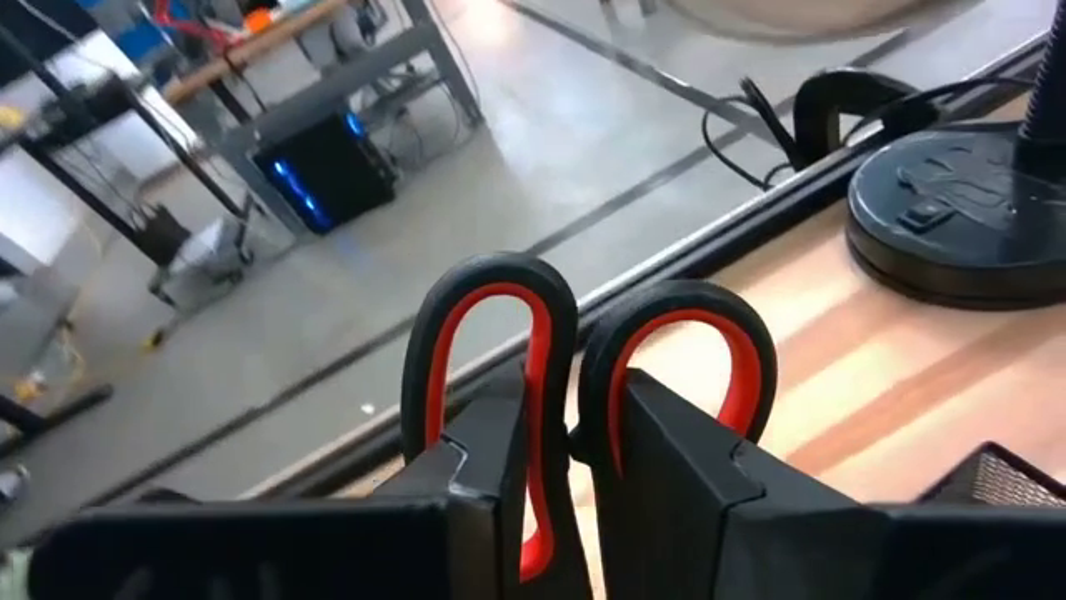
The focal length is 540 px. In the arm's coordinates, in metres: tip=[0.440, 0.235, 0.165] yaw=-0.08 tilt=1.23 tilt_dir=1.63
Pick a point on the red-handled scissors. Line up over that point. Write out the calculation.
Red-handled scissors: pixel (593, 360)
Going straight down, the gripper lands at: (586, 398)
Offset right in the picture ≈ 0.005 m
Offset up in the picture ≈ -0.002 m
Picture right, in the arm's axes = (cos(yaw), sin(yaw)) = (cos(-0.08), sin(-0.08)) = (0.997, -0.080)
Picture up, in the arm's axes = (-sin(yaw), cos(yaw)) = (0.080, 0.997)
Move = offset right × picture right + offset up × picture up = 0.005 × (0.997, -0.080) + (-0.002) × (0.080, 0.997) = (0.005, -0.002) m
Goal = tip + move = (0.440, 0.235) + (0.005, -0.002) = (0.445, 0.233) m
Length of the move = √(0.005² + (-0.002)²) = 0.005 m
Lined up before moving (within 0.02 m)? 0.005 < 0.02, so yes
